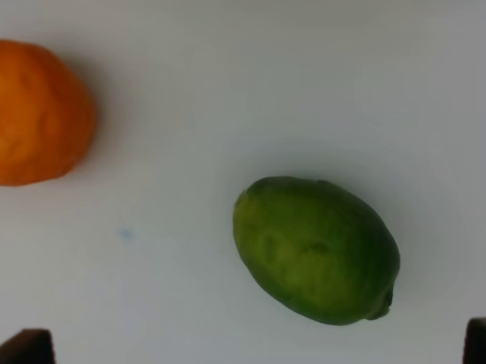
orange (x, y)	(25, 109)
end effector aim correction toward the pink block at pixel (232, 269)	Pink block not found
